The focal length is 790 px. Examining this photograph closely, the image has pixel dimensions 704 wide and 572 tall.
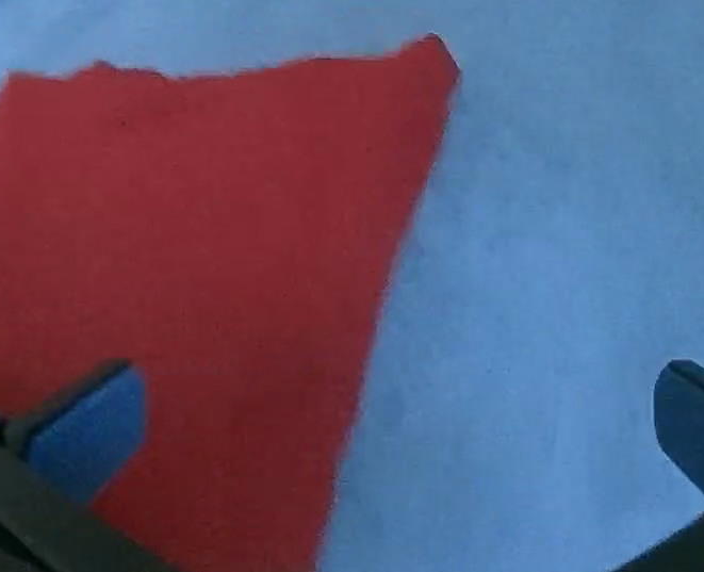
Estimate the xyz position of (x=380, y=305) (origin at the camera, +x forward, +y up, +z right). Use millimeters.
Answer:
(280, -7, 10)

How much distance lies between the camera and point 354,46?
0.446m

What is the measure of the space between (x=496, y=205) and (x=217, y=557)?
0.615ft

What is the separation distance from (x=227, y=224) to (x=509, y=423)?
13.8 cm

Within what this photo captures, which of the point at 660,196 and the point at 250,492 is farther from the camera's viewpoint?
the point at 660,196

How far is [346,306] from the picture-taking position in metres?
0.279

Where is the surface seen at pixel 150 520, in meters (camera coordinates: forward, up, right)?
(0.216, -0.067, -0.058)

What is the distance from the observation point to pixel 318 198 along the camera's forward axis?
1.060ft

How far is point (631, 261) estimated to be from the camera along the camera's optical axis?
293mm

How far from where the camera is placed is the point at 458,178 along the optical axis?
341 mm

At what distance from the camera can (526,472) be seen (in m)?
0.228

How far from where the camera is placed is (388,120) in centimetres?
36.4

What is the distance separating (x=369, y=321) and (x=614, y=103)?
0.196 meters

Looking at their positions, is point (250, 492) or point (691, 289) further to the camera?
point (691, 289)

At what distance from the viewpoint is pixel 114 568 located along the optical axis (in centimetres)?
6.7

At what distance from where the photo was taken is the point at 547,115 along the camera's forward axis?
37.6 centimetres

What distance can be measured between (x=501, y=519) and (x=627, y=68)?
29.0 cm

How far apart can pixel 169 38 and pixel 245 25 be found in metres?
0.049

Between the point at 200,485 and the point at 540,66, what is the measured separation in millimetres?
300

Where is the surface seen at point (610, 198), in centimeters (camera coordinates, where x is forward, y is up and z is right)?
(32.3, 3.6, 11.0)
